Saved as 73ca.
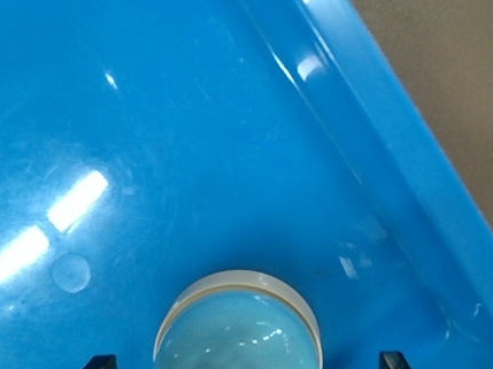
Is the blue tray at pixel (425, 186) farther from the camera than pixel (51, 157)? Nope
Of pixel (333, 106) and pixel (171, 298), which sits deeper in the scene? Pixel (171, 298)
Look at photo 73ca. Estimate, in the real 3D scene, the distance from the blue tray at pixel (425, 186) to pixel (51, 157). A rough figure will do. 14 cm
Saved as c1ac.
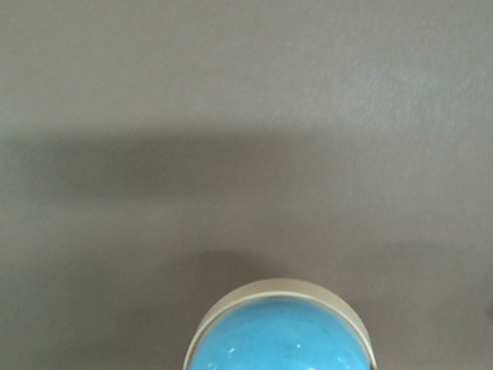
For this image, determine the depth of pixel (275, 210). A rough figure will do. 23 cm
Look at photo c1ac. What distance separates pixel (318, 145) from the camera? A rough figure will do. 22 cm
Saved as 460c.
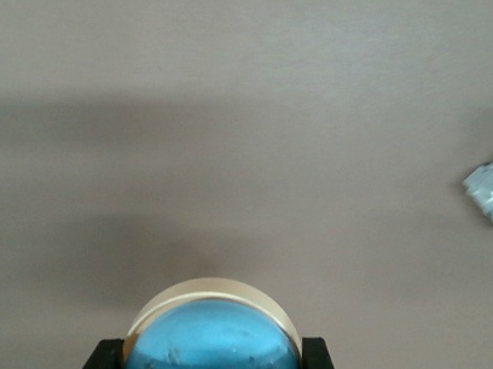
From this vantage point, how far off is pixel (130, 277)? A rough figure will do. 31 cm
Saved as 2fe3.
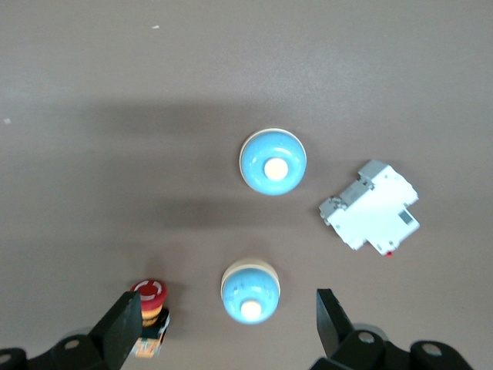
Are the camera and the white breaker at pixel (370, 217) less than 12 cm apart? Nope
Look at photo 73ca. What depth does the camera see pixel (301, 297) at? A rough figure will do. 17 cm
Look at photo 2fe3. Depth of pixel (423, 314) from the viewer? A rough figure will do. 34 cm
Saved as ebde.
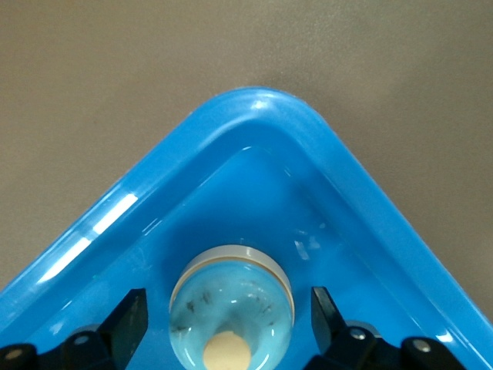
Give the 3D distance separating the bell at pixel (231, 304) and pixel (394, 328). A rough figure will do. 10 cm
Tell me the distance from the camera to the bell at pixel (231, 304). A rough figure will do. 13 cm
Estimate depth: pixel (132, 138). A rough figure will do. 15 cm
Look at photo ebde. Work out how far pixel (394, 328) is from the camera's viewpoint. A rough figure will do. 16 cm
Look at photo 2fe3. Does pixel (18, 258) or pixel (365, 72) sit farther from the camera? Pixel (18, 258)
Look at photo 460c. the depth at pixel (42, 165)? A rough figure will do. 30 cm
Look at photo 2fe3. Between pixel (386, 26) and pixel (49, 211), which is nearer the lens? Pixel (386, 26)
